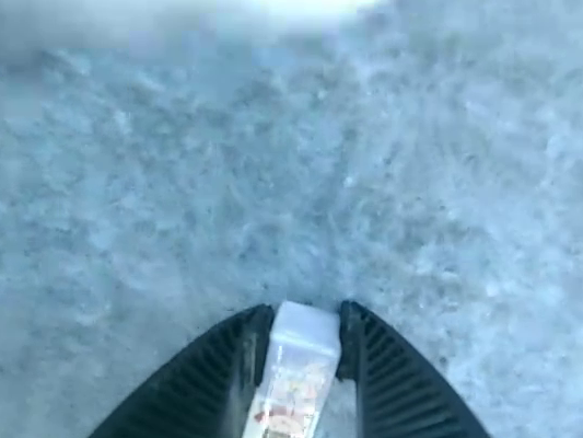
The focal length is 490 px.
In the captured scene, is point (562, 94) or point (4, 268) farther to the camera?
point (4, 268)

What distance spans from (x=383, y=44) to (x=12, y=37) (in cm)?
8.2

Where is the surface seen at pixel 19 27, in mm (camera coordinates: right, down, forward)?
(-60, -42, 113)

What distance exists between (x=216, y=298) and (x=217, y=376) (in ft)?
0.096

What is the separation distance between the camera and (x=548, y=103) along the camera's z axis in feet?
0.341

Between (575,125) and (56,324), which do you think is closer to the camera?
(575,125)

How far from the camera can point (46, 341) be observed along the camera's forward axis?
13.4 centimetres

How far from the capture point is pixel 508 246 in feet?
0.370

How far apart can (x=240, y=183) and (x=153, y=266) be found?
31 mm

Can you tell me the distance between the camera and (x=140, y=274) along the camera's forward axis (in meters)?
0.126

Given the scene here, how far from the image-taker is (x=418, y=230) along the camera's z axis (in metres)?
0.114

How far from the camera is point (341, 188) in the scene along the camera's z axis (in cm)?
11.3

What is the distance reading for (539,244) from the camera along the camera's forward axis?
11.2cm

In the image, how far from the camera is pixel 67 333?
0.132 metres

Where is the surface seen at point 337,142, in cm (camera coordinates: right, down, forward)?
(1.0, -1.7, 11.1)

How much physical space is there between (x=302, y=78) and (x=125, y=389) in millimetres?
94

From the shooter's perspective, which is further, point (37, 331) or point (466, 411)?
point (37, 331)

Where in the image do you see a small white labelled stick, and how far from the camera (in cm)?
(288,400), 11.4 cm
